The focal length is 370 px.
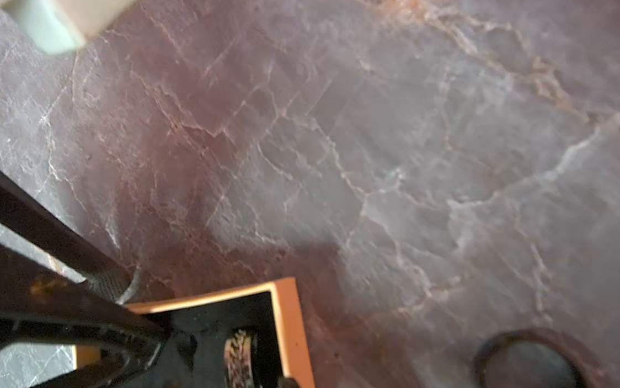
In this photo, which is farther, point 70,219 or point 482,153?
point 70,219

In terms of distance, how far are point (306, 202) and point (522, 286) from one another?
63 mm

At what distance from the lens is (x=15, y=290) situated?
0.211 ft

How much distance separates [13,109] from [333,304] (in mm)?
182

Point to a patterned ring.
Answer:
[241, 368]

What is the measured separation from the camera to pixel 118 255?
0.143 meters

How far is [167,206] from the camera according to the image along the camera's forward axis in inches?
5.56

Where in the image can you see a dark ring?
[531,383]

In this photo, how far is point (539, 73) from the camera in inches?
4.82

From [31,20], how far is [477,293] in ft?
0.418

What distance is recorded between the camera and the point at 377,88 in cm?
13.1

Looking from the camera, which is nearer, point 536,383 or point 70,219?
point 536,383

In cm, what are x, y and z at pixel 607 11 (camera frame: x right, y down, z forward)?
(7.7, -4.6, 12.1)

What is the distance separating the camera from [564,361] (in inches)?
4.47

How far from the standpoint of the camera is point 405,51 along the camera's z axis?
0.130 meters

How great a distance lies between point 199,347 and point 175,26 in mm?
120

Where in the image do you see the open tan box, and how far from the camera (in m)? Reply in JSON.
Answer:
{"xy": [297, 328], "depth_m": 0.114}

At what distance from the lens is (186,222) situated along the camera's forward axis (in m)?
0.139

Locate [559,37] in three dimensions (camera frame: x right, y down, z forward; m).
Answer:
(0.067, -0.041, 0.123)
